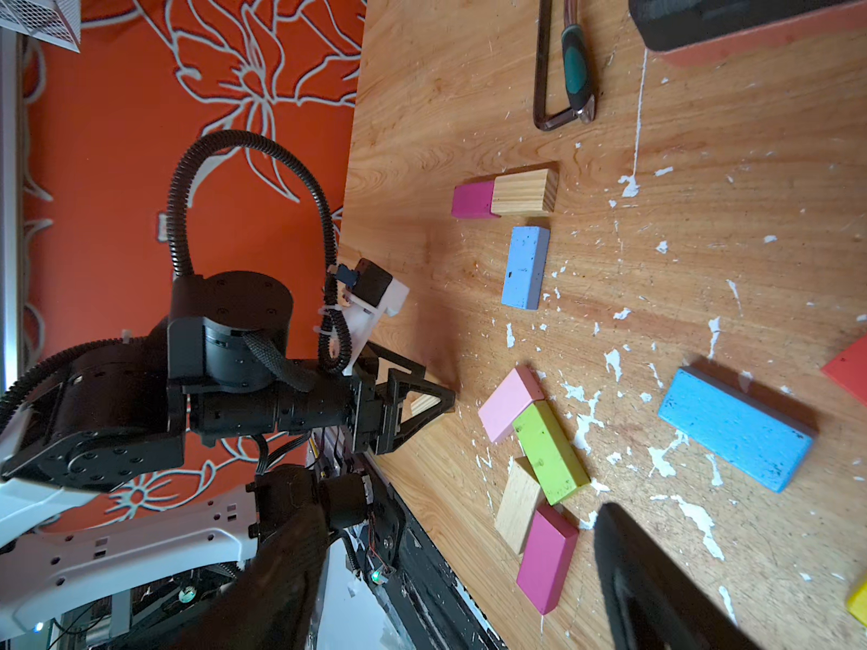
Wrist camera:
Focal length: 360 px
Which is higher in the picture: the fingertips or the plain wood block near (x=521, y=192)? The plain wood block near (x=521, y=192).
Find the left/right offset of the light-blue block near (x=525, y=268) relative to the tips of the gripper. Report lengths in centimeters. 5 cm to the right.
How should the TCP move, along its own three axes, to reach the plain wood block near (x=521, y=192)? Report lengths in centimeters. 5 cm to the right, 4 cm up, 25 cm forward.
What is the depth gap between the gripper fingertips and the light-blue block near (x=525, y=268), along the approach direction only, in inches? About 8 in.
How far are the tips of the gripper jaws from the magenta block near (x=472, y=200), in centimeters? About 29 cm.
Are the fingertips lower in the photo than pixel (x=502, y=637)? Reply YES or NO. NO.
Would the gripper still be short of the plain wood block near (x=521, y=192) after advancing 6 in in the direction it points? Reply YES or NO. YES.
